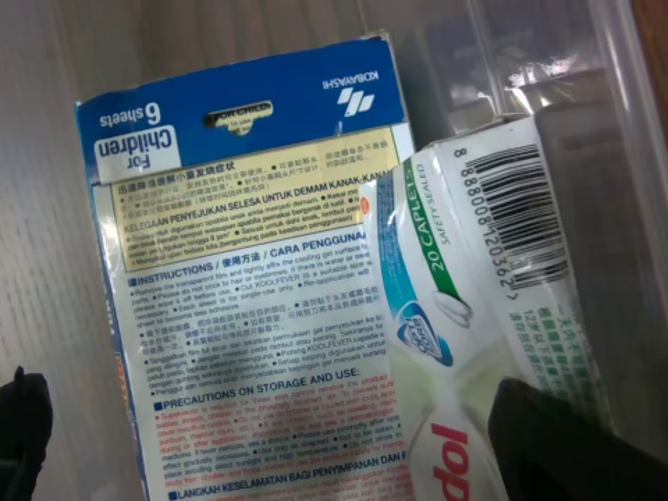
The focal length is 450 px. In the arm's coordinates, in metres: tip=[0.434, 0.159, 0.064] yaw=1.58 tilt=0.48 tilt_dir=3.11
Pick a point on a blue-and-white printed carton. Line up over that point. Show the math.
Blue-and-white printed carton: pixel (233, 306)
Spot straight below the gripper: (267, 372)
Offset right in the picture ≈ -0.011 m
Offset up in the picture ≈ 0.019 m
Picture right, in the arm's axes = (cos(yaw), sin(yaw)) = (cos(1.58), sin(1.58)) = (-0.009, 1.000)
Picture up, in the arm's axes = (-sin(yaw), cos(yaw)) = (-1.000, -0.009)
Move = offset right · picture right + offset up · picture up = -0.011 · (-0.009, 1.000) + 0.019 · (-1.000, -0.009) = (-0.019, -0.011) m
Target = tip + move = (0.434, 0.159) + (-0.019, -0.011) = (0.415, 0.148) m
Length of the move = √((-0.019)² + (-0.011)²) = 0.022 m
Lined up already (within 0.02 m)? 0.022 ≥ 0.02, so no
